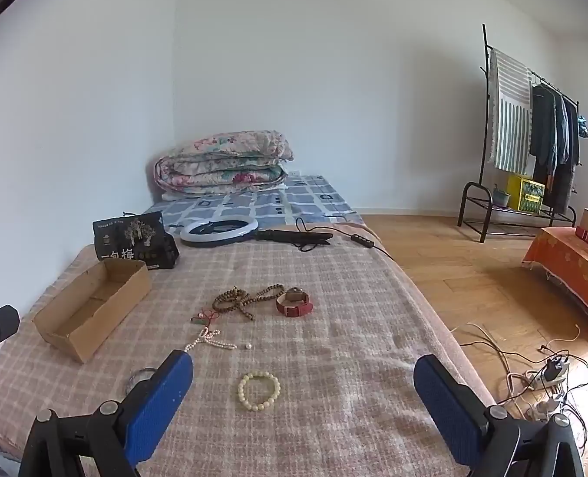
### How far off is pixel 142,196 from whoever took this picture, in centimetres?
122.1 centimetres.

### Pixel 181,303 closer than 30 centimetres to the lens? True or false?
False.

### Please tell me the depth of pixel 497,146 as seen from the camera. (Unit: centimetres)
140.7 centimetres.

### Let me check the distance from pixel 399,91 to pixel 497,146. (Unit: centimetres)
80.7 centimetres.

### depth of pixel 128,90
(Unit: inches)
38.7 inches.

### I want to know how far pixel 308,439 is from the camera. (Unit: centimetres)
23.6 centimetres.

